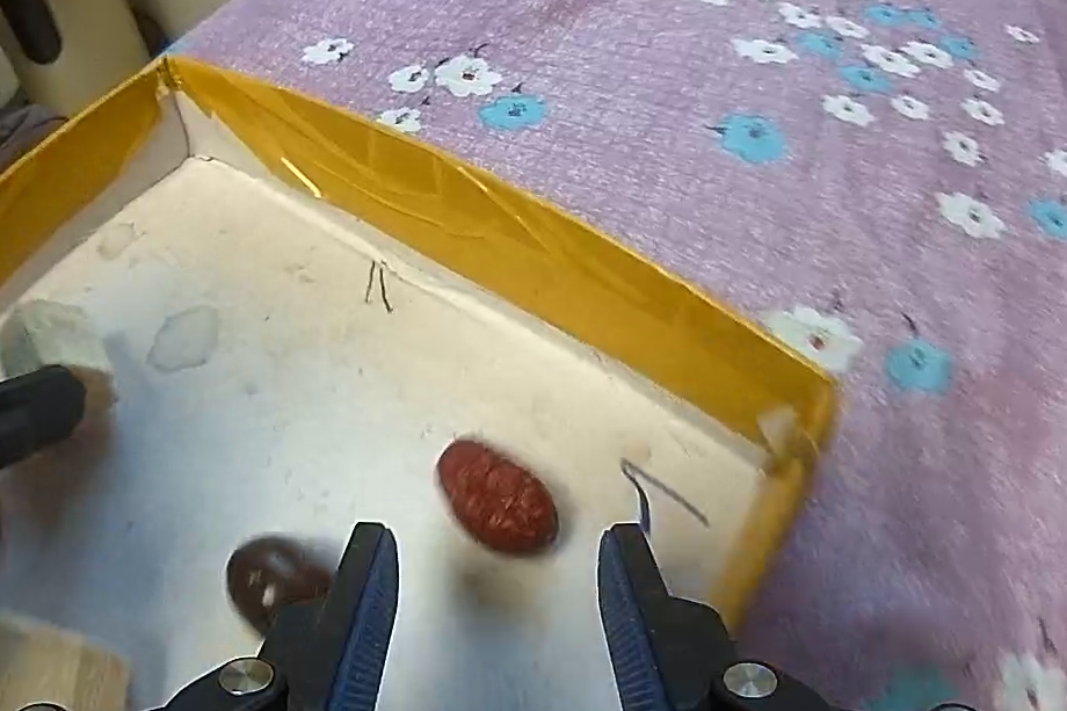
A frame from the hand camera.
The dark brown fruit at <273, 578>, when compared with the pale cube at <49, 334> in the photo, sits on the right.
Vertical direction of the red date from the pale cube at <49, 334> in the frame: down
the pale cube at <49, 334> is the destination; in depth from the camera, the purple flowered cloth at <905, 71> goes closer
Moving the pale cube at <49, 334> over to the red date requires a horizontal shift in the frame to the right.
